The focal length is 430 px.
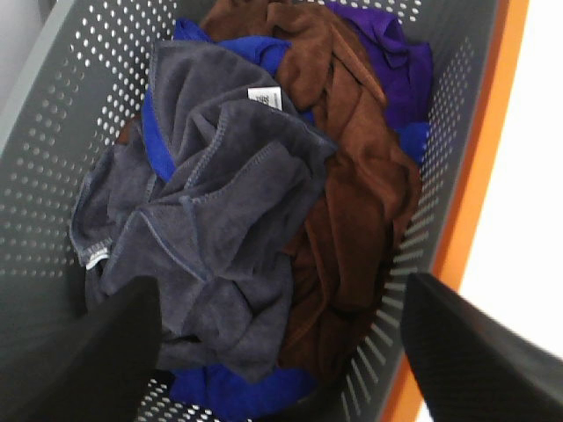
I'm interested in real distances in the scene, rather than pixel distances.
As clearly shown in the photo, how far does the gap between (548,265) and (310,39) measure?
0.887 ft

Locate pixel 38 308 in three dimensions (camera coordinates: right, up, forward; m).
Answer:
(-0.177, -0.085, 0.321)

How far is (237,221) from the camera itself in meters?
0.284

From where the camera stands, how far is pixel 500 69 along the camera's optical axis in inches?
8.03

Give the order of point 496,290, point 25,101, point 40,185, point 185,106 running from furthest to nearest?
point 496,290, point 185,106, point 40,185, point 25,101

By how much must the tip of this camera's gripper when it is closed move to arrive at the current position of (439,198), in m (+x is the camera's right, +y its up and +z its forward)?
(0.089, 0.028, 0.121)

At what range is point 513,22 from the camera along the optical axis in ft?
0.682

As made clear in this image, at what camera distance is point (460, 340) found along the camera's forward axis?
0.290 ft

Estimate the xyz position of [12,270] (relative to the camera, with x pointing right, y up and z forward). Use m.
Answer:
(-0.182, -0.054, 0.299)

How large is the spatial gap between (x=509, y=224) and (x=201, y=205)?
0.277 m

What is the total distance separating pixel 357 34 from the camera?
1.226ft

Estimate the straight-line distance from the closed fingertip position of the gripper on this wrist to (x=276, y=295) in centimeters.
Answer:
19.5

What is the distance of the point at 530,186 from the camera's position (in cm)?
38.0

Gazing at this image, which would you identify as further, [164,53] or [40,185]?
[164,53]

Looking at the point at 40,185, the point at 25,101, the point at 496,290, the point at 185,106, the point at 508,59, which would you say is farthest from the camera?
the point at 496,290

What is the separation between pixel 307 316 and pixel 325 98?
0.171m

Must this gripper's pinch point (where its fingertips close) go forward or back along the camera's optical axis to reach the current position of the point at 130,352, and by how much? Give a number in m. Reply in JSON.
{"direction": "back", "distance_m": 0.022}

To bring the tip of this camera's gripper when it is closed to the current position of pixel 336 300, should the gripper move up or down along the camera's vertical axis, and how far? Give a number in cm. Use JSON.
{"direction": "down", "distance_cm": 4.3}

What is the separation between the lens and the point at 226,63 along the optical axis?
1.145ft

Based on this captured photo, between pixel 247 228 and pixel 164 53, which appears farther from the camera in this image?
pixel 164 53

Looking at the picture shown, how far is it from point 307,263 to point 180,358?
0.382ft

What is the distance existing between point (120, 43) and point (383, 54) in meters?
0.222

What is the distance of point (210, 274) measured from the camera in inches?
10.56

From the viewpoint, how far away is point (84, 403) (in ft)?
0.251

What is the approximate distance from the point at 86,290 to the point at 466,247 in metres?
0.297

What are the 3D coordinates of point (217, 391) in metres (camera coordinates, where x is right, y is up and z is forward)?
(-0.046, -0.147, 0.322)

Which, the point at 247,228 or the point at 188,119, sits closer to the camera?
the point at 247,228
